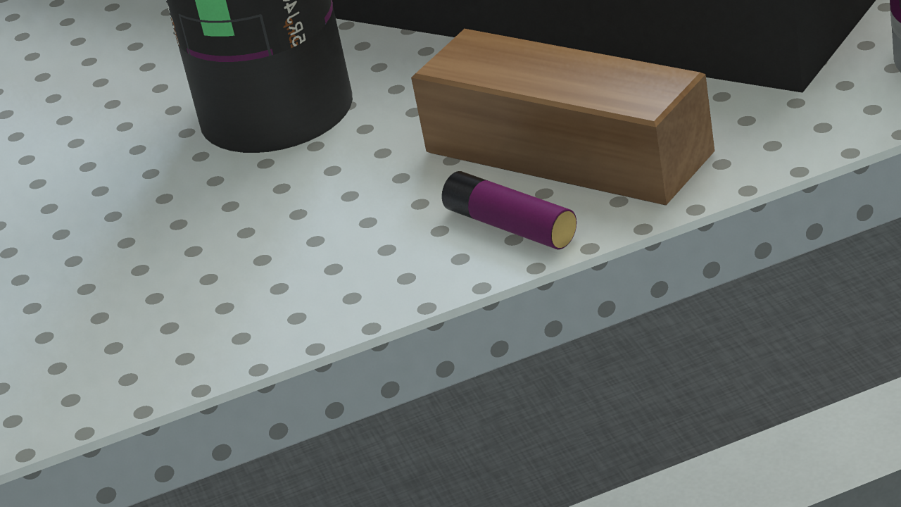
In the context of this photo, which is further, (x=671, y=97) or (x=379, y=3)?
(x=379, y=3)

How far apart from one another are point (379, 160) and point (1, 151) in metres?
0.157

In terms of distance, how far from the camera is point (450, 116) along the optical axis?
2.733ft

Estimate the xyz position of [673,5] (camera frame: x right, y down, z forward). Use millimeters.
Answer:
(82, -91, 852)

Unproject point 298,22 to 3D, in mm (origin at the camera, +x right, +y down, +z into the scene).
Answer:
(-56, -84, 848)

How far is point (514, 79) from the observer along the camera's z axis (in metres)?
0.818

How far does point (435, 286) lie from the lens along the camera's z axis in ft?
2.570

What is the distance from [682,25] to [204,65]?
0.176 metres

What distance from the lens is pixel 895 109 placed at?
82.5 centimetres

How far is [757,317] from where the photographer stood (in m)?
2.024

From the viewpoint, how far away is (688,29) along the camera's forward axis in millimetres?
855

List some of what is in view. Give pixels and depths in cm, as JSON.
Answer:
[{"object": "block", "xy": [565, 115], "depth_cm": 80.0}]

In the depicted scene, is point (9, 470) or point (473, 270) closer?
point (9, 470)

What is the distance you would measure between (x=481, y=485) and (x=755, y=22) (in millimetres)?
1104

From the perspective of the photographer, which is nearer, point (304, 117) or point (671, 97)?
point (671, 97)

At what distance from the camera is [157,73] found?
3.067 ft

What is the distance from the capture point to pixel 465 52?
83.8 centimetres

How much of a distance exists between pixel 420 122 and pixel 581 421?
3.696 ft
